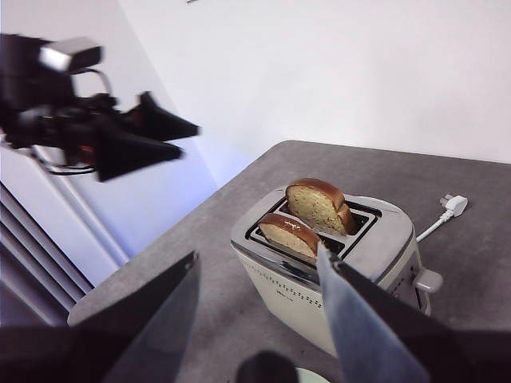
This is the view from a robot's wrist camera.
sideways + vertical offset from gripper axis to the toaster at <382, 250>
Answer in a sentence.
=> Move 13.7 centimetres right and 14.0 centimetres down.
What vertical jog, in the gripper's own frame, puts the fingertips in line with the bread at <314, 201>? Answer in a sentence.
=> Move the gripper 12.0 centimetres down.
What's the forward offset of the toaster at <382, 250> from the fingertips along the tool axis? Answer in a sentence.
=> The toaster at <382, 250> is 24.1 centimetres ahead.
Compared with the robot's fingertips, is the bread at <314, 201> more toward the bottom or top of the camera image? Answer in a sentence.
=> The bread at <314, 201> is closer to the top edge than the robot's fingertips.
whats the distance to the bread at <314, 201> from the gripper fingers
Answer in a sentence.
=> That's about 36.6 centimetres.
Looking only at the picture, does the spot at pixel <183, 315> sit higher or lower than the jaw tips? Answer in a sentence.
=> The spot at pixel <183, 315> is lower in the picture.
